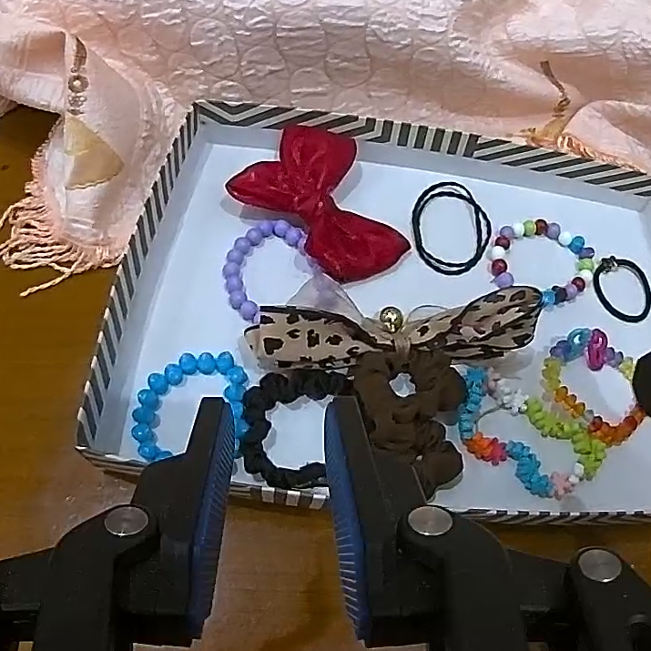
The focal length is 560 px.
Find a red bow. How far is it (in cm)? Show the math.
Pixel: (350, 245)
Edge pixels: (279, 157), (400, 257)
Apparent span = sqrt((400 - 279)^2 + (257 - 157)^2) = 157 px
Physical span ≈ 9.2 cm
Depth = focal length * physical span / apparent span = 560 * 9.2 / 157 = 32.8 cm
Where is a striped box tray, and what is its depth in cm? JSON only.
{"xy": [167, 302], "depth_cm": 29.8}
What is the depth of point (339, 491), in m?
0.100
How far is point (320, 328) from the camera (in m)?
0.257
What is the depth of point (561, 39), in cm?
34.1
